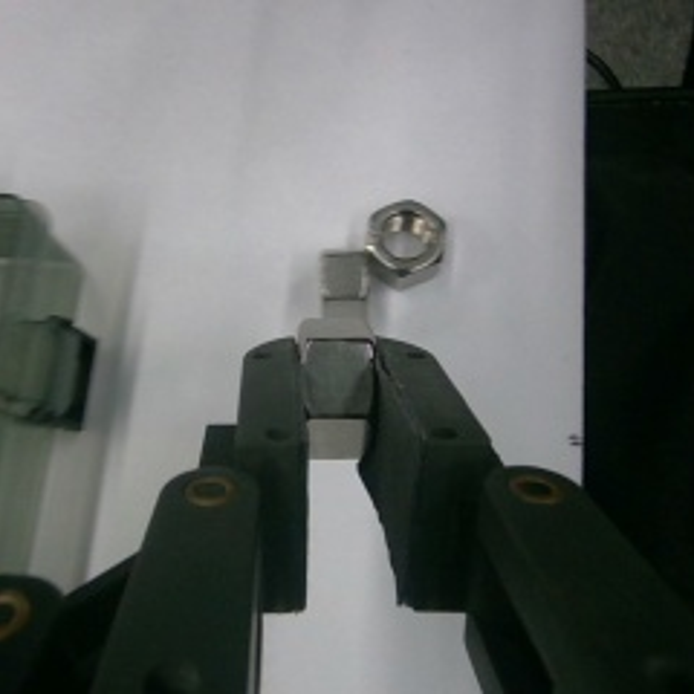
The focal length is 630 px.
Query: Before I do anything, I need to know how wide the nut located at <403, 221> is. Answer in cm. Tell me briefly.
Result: That'd be about 2.0 cm.
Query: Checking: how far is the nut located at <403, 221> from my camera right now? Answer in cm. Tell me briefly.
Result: Around 17.7 cm.
